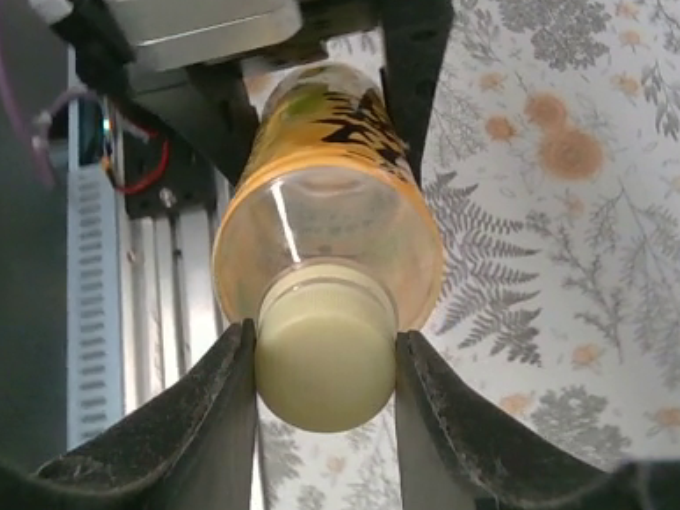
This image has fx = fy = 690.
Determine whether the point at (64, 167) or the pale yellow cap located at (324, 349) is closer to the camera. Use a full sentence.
The point at (64, 167) and the pale yellow cap located at (324, 349) differ in depth, and the closer of them is the pale yellow cap located at (324, 349).

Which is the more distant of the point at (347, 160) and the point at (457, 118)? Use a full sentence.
Ranking the point at (347, 160) and the point at (457, 118) by depth, the farther comes out as the point at (457, 118).

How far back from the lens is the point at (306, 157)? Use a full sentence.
From where the picture was taken, the point at (306, 157) is about 17.7cm away.

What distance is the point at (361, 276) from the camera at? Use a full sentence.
The point at (361, 276) has a depth from the camera of 15.5cm.

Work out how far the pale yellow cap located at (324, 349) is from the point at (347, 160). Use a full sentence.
The actual distance between the pale yellow cap located at (324, 349) and the point at (347, 160) is close to 5.5cm.

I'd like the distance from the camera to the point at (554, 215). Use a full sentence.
The estimated depth of the point at (554, 215) from the camera is 49.7cm.

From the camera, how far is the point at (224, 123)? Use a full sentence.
The range from the camera to the point at (224, 123) is 24.5cm.

